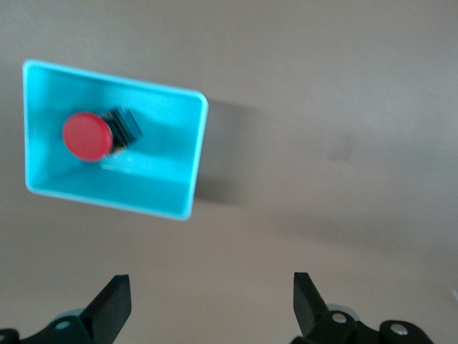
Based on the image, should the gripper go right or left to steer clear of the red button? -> Right.
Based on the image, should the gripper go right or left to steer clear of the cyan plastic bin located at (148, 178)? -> Right.
